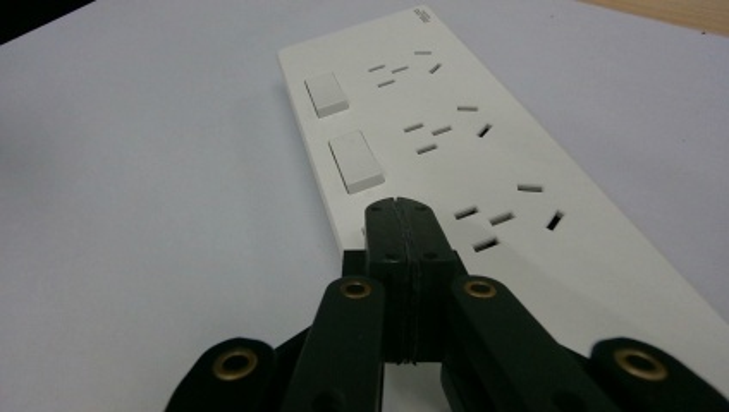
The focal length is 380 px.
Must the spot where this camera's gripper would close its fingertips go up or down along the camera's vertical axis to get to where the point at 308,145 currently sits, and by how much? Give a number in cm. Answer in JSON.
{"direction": "up", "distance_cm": 3.1}

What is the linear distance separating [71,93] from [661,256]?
1.065ft

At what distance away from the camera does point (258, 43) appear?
0.815 feet

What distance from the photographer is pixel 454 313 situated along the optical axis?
0.069 m

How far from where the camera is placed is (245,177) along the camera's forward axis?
17.9 centimetres

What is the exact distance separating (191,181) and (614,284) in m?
0.176

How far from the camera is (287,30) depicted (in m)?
0.253

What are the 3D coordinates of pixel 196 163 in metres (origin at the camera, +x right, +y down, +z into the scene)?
(-0.085, -0.021, 0.189)

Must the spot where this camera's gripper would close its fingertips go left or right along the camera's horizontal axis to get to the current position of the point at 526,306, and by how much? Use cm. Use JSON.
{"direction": "right", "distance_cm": 3.5}

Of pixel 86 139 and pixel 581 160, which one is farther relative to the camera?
pixel 86 139

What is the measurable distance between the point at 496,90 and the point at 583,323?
9.6 centimetres

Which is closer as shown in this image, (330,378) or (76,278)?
(330,378)

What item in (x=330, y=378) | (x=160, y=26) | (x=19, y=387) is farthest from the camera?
(x=160, y=26)

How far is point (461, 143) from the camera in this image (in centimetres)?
13.8

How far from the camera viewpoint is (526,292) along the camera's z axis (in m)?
0.103

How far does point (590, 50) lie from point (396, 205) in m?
0.169

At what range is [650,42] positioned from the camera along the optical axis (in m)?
0.196

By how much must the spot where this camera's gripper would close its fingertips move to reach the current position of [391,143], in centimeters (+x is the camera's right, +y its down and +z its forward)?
(0.2, -3.0, 3.1)

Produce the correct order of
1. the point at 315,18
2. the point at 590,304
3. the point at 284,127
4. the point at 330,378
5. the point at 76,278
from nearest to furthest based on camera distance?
the point at 330,378
the point at 590,304
the point at 76,278
the point at 284,127
the point at 315,18

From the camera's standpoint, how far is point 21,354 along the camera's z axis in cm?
14.2

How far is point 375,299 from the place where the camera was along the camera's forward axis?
6.9 centimetres

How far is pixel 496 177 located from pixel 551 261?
0.110 feet

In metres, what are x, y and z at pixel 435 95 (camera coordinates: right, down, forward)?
(0.030, -0.046, 0.155)

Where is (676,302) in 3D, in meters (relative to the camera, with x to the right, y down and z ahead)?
(0.081, 0.025, 0.096)

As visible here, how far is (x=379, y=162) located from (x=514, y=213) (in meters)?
0.051

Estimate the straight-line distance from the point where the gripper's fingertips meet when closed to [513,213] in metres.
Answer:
0.039
